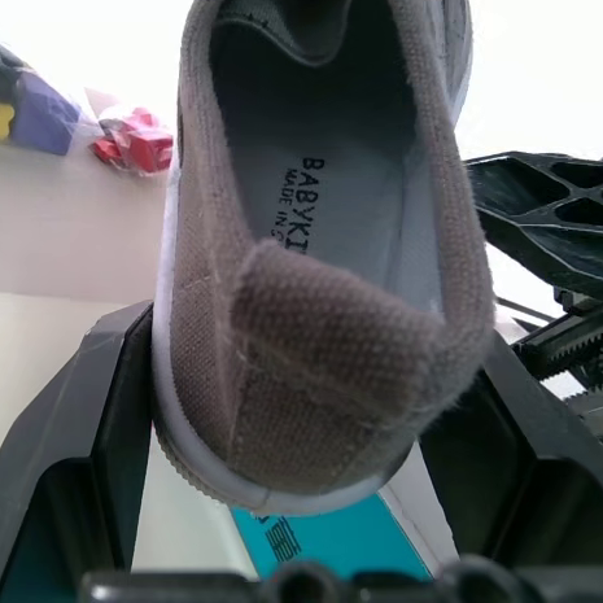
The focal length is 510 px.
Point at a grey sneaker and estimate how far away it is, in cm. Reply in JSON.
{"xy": [323, 301], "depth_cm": 5.5}
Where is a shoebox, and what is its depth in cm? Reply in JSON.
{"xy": [396, 531], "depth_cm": 20.0}
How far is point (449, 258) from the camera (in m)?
0.063
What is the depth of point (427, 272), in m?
0.070
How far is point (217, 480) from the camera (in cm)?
7.2
